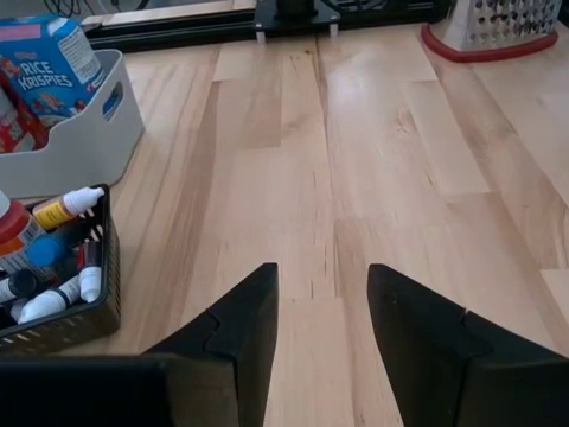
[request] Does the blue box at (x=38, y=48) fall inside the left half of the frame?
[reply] Yes.
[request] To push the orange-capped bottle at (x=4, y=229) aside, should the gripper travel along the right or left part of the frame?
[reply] Left.
